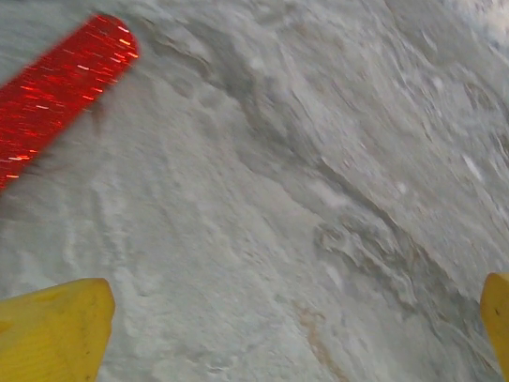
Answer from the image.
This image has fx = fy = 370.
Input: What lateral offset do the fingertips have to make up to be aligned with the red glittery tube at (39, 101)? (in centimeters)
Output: Left by 14.5 cm
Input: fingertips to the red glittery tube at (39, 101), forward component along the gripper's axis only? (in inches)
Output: 5.2 in
